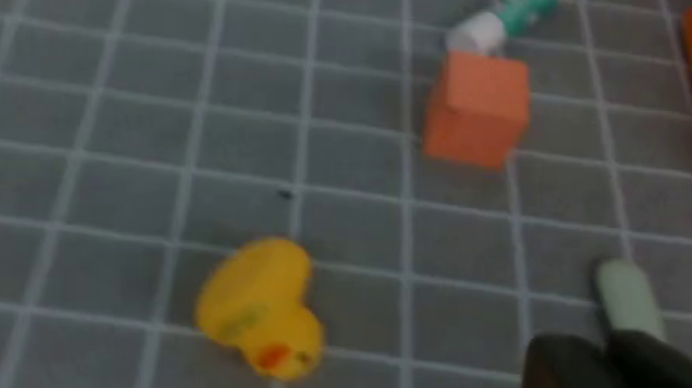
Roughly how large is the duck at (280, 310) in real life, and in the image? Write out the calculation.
Physical size ≈ 4.7 cm
Edge pixels: (220, 267), (322, 340)
Size in pixels = √((322 - 220)² + (340 - 267)²) = 125 px
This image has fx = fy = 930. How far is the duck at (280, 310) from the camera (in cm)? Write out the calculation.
Distance = focal length × physical size / size in pixels = 930 × 4.7 / 125 = 35.0 cm
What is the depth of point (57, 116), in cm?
42.2
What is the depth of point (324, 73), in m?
0.463
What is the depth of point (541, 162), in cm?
44.1
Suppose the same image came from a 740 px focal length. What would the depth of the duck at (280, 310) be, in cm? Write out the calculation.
Distance = focal length × physical size / size in pixels = 740 × 4.7 / 125 = 27.8 cm
